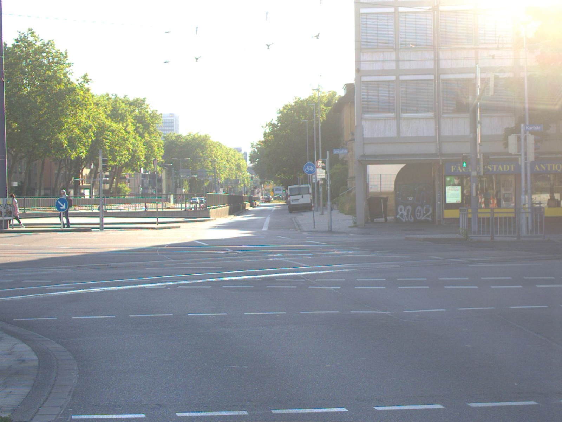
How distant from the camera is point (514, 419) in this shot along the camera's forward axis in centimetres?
820

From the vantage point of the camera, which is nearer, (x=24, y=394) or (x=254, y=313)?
(x=24, y=394)

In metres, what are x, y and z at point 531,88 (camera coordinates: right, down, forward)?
(10.98, -5.31, 52.65)

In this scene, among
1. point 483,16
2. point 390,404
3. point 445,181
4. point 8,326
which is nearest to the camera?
point 390,404

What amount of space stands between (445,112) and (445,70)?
1887 millimetres

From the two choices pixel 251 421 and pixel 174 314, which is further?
pixel 174 314

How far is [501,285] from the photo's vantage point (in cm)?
1927

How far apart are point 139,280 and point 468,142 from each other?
3611 centimetres

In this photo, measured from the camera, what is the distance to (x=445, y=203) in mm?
59016

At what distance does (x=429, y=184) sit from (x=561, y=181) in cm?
642

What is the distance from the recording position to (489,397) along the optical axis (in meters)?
8.98

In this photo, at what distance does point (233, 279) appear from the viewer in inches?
817

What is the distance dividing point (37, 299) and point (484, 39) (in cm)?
4060

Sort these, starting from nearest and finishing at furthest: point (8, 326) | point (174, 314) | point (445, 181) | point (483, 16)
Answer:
point (8, 326) < point (174, 314) < point (483, 16) < point (445, 181)

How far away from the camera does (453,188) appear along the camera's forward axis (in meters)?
54.9

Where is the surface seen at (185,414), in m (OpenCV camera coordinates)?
(-0.66, 1.40, 8.35)

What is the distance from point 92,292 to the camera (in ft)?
60.6

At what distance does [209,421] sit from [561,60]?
45.9 meters

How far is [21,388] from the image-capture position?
30.6 feet

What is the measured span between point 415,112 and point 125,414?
47716mm

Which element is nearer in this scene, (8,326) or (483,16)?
(8,326)

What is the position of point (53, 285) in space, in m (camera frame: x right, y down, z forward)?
(-3.77, 1.23, 19.96)

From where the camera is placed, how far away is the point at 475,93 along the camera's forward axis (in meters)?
54.9
